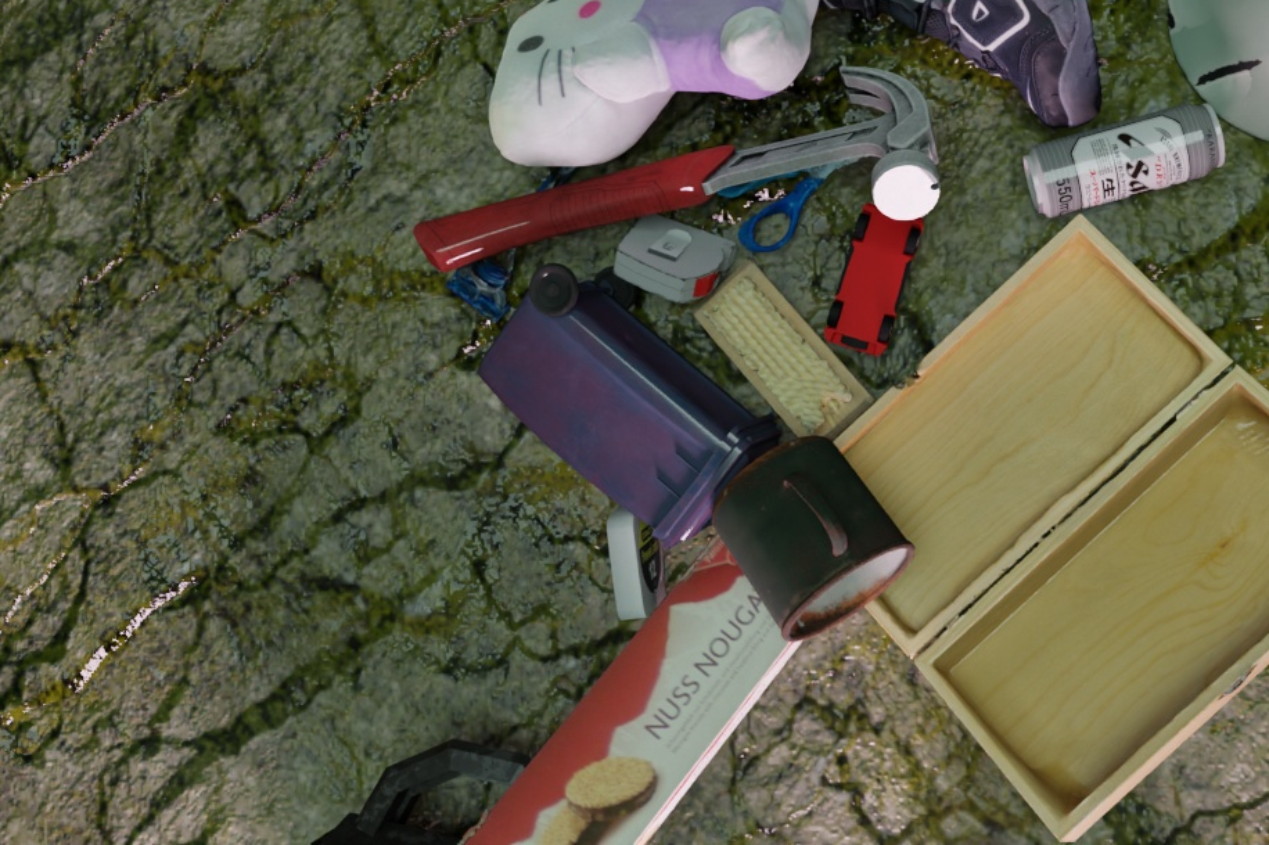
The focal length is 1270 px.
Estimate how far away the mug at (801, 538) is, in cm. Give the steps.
Endpoints: (762, 454), (859, 608)
Real size ≈ 9.7 cm
Apparent size = √((859 - 762)² + (608 - 454)²) = 182 px
Distance from the camera = focal length · real size / apparent size = 1270 · 9.7 / 182 = 67.7 cm
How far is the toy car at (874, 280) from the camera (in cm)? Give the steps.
Endpoints: (891, 219), (853, 350)
Real size ≈ 8.1 cm
Apparent size = √((891 - 853)² + (350 - 219)²) = 136 px
Distance from the camera = focal length · real size / apparent size = 1270 · 8.1 / 136 = 75.6 cm
